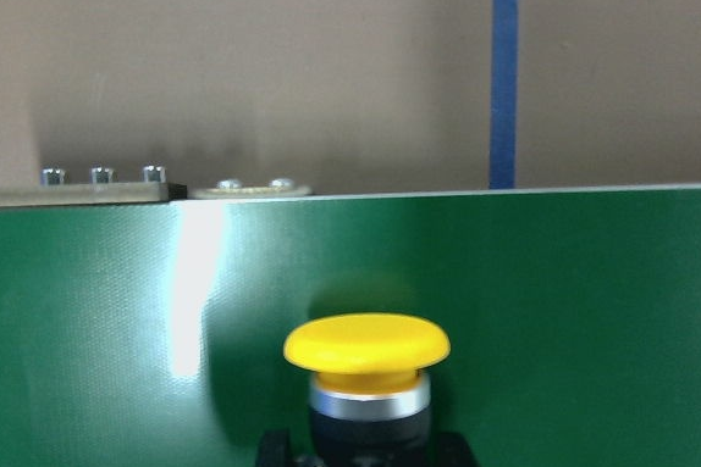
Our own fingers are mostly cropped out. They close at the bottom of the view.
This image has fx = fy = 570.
[request] Give me the in-plane correction for aiming the gripper at the yellow button.
[reply] The offset is 3 mm left and 40 mm up.
[request] please estimate depth for the yellow button
[reply] Approximately 133 mm.
